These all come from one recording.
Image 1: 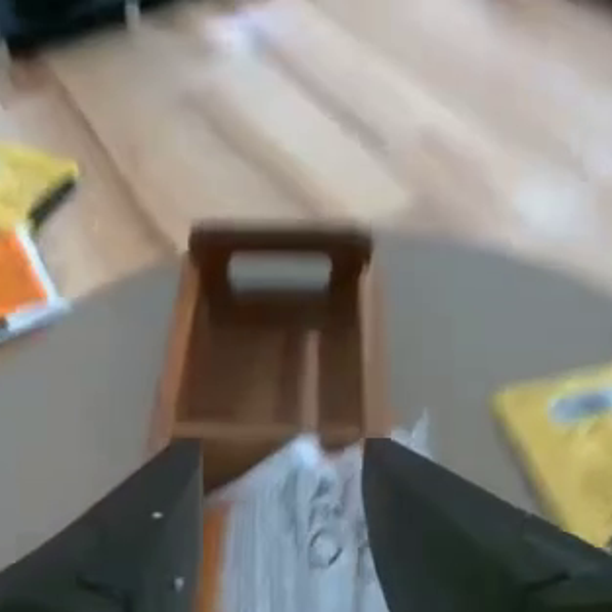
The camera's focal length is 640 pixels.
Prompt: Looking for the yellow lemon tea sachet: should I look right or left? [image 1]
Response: Left.

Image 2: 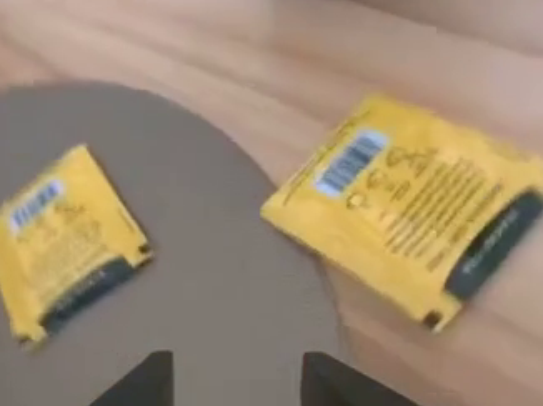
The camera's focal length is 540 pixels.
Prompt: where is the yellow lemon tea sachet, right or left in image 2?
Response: Right.

